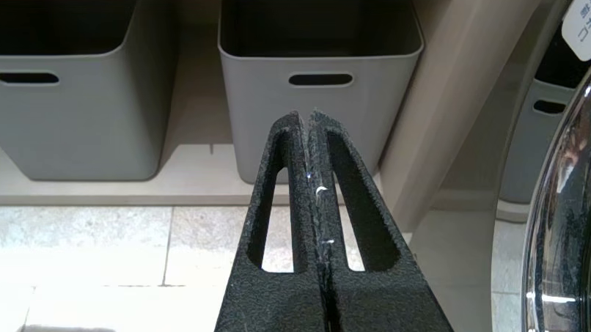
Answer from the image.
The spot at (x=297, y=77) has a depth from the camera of 606 mm.
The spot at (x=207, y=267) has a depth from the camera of 773 mm.
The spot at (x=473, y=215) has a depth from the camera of 474 mm.
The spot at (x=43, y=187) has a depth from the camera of 793 mm.
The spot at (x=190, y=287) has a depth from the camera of 751 mm.
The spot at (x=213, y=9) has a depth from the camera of 982 mm.
